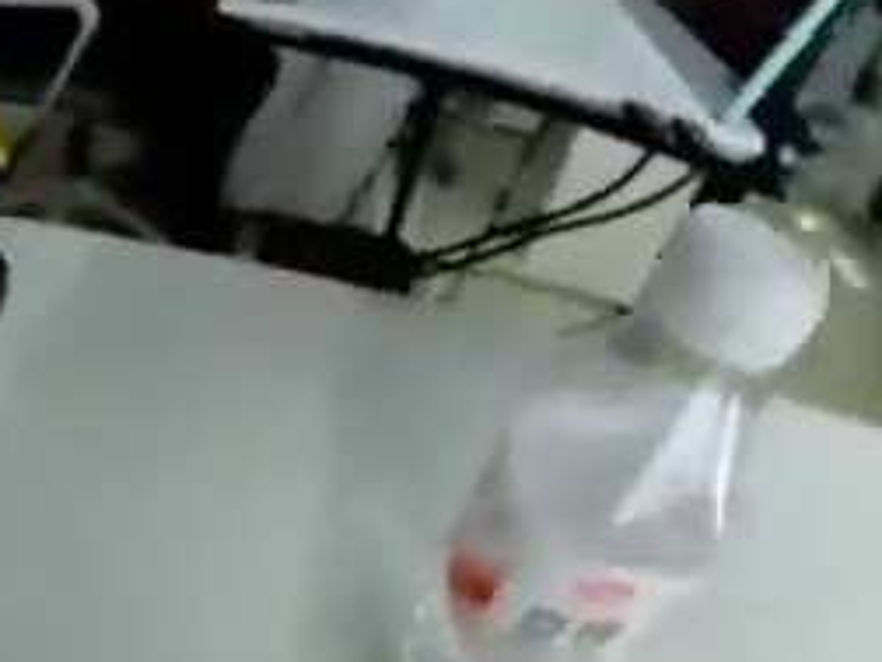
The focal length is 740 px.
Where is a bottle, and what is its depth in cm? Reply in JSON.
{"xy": [596, 513], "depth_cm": 14.9}
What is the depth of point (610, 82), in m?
0.320
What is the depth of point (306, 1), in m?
0.296
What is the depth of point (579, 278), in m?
1.924
